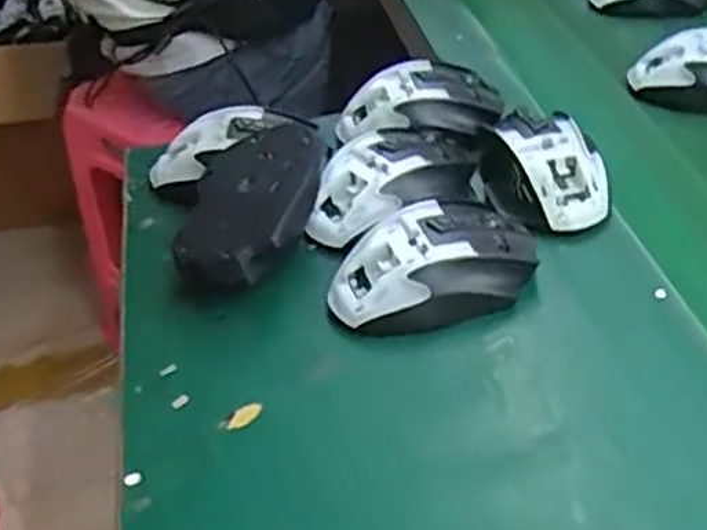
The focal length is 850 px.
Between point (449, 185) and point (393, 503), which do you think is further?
point (449, 185)

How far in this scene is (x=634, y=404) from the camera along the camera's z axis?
410 millimetres

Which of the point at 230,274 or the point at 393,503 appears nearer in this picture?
the point at 393,503

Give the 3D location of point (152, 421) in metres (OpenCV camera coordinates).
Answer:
(-0.099, 0.078, 0.435)

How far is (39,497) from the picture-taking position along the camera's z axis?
149.5cm

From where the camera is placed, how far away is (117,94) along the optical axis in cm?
122.6

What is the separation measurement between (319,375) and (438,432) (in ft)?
0.235

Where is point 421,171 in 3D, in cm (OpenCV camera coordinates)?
(4.2, -5.8, 52.7)

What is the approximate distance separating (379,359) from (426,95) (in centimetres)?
22.1

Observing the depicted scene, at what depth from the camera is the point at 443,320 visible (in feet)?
1.504

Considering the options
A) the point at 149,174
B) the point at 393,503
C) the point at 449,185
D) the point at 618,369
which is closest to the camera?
the point at 393,503

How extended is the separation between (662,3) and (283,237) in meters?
0.460

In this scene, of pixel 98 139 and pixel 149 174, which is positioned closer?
pixel 149 174

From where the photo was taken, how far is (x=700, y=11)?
0.742 meters

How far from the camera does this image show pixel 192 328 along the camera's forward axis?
47.9 centimetres

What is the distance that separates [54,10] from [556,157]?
1.670 metres

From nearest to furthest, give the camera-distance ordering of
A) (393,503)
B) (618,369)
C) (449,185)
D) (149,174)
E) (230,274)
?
(393,503)
(618,369)
(230,274)
(449,185)
(149,174)

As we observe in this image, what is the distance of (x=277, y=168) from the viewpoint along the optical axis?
0.513 meters

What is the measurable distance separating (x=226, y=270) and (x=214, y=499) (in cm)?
13.2

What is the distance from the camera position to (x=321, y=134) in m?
0.596

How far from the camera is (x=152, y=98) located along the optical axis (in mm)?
1185

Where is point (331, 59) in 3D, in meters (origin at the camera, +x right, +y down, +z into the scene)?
(-0.028, -0.272, 1.141)

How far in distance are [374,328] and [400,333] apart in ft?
0.047
